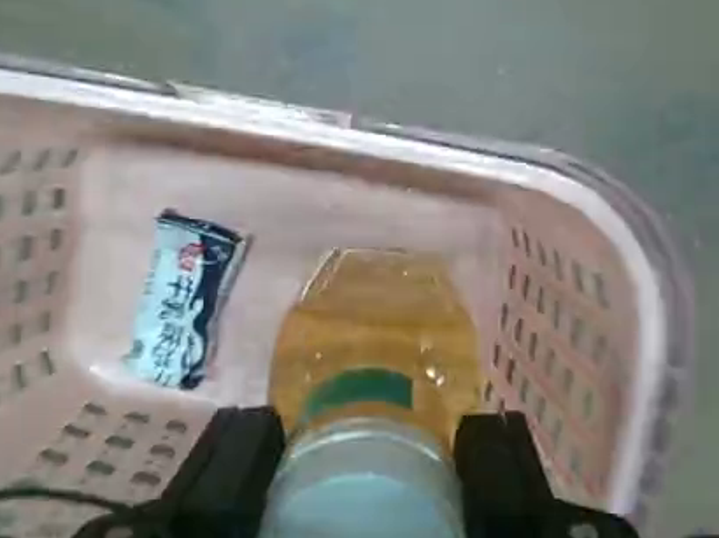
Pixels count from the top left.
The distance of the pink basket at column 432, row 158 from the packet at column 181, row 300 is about 8.0 inches.
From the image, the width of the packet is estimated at 1.6 inches.
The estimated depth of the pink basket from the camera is 8.3 inches.
